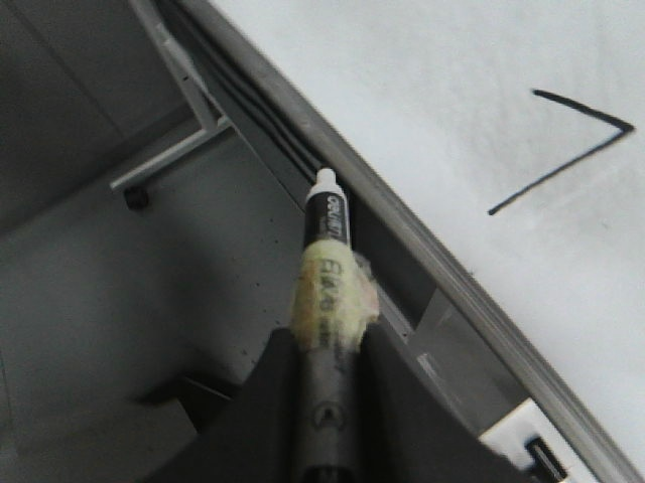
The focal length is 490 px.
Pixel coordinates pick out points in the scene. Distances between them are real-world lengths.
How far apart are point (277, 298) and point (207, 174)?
0.39 m

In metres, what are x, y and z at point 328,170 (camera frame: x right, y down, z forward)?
(0.001, -0.023, 0.186)

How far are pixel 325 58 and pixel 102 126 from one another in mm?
1008

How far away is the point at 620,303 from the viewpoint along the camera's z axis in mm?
225

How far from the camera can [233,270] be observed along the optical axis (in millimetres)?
1170

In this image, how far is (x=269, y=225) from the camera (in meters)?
1.21

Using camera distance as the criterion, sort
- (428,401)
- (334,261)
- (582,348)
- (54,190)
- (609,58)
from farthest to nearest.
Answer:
1. (54,190)
2. (582,348)
3. (609,58)
4. (334,261)
5. (428,401)

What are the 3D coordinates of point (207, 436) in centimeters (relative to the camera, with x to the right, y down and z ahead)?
(-1.8, 3.0, 7.4)

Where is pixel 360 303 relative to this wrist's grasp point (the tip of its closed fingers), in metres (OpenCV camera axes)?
(0.008, -0.013, 0.012)

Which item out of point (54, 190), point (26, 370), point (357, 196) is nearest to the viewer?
point (357, 196)

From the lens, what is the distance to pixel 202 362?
108.0 cm

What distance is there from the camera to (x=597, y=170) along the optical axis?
0.725 ft

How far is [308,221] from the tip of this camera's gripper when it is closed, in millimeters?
55

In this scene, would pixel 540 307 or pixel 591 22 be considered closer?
pixel 591 22

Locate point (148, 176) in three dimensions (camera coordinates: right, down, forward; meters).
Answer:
(-0.459, -0.141, 1.278)

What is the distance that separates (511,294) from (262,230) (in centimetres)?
97.8

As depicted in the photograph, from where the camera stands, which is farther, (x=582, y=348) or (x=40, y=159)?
(x=40, y=159)

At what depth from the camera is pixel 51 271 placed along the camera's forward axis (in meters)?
1.20

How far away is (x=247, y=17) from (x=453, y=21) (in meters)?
0.16

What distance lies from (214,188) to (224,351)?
41.6 centimetres

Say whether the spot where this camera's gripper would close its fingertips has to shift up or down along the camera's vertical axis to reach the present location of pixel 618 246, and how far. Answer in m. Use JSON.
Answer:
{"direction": "up", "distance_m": 0.025}

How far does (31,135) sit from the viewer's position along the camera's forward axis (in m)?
1.08

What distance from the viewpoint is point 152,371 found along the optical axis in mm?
1076

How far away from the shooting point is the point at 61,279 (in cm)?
119.2

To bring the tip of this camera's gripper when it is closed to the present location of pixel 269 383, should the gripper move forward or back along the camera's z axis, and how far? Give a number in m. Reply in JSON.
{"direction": "back", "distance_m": 0.030}

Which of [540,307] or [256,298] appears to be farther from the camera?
[256,298]

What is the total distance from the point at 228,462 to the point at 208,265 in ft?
3.76
